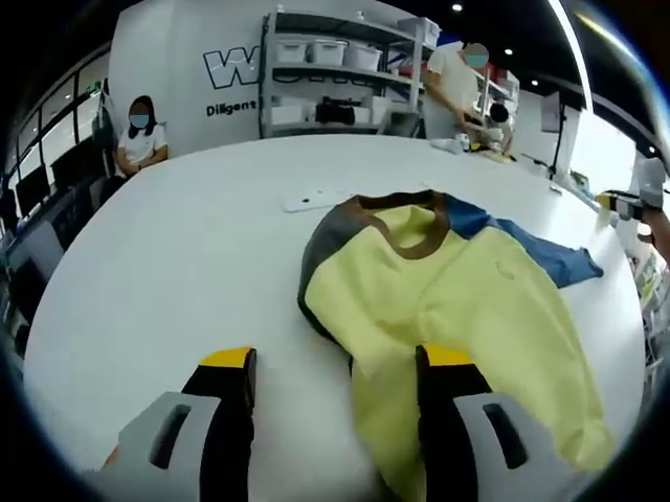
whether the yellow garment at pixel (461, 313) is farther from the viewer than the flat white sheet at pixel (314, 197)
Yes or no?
no
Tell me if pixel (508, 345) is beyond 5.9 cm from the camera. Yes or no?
yes
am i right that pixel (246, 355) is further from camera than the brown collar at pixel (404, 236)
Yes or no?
no
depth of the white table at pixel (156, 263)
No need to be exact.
17 cm
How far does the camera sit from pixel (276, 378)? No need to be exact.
11 cm
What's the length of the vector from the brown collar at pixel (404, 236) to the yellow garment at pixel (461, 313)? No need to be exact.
11 cm
